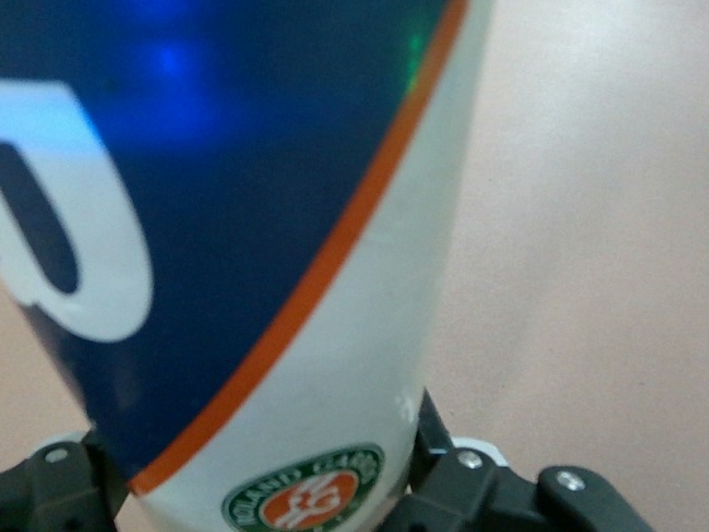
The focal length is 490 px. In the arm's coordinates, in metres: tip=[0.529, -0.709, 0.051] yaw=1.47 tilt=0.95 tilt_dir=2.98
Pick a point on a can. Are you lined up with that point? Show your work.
Can: at (216, 178)
Where the gripper would land if lowered vertically: (275, 483)
Gap right in the picture: about -0.009 m
Gap up in the picture: about -0.027 m (measured parallel to the ground, though from here the point appears above the landing spot)
Picture right, in the arm's axes = (cos(yaw), sin(yaw)) = (cos(1.47), sin(1.47)) = (0.101, 0.995)
Picture up, in the arm's axes = (-sin(yaw), cos(yaw)) = (-0.995, 0.101)
Move = gap right * picture right + gap up * picture up = -0.009 * (0.101, 0.995) + (-0.027) * (-0.995, 0.101) = (0.026, -0.012) m
Goal = tip + move = (0.529, -0.709) + (0.026, -0.012) = (0.555, -0.721) m
Distance to move = sqrt(0.026^2 + (-0.012)^2) = 0.029 m
Lined up (within 0.02 m)? 0.029 >= 0.02, so no
